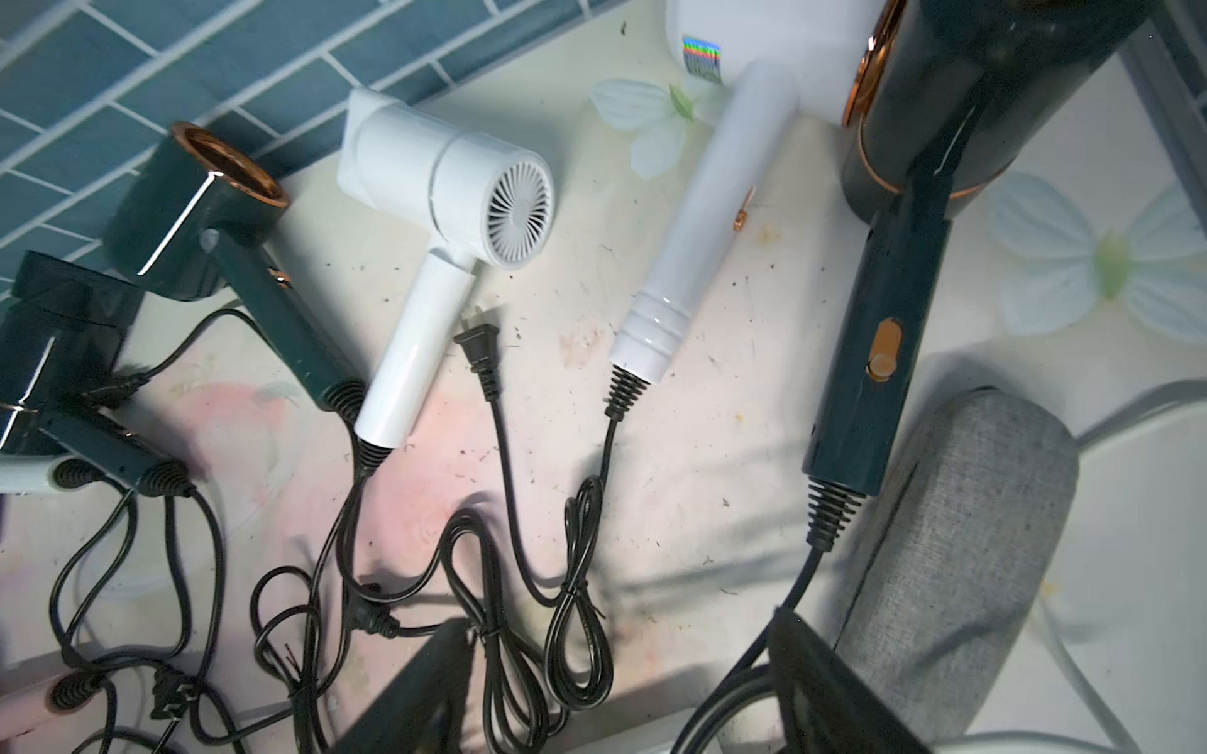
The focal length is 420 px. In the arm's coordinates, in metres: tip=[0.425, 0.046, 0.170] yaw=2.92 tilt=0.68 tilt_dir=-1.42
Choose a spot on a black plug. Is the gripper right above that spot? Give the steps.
Black plug: pixel (475, 338)
Where the gripper would land: (685, 528)
Gap right in the picture ~ -0.134 m
Gap up in the picture ~ 0.109 m
Picture right, in the arm's axes = (cos(yaw), sin(yaw)) = (cos(2.92), sin(2.92)) = (-0.976, 0.220)
Picture up, in the arm's axes = (-sin(yaw), cos(yaw)) = (-0.220, -0.976)
Move = gap right * picture right + gap up * picture up = -0.134 * (-0.976, 0.220) + 0.109 * (-0.220, -0.976) = (0.107, -0.136) m
Goal = tip + move = (0.425, 0.046) + (0.107, -0.136) = (0.532, -0.090) m
Distance to move = sqrt(0.107**2 + (-0.136)**2) = 0.173 m
Lined up (within 0.02 m)? 0.173 >= 0.02, so no
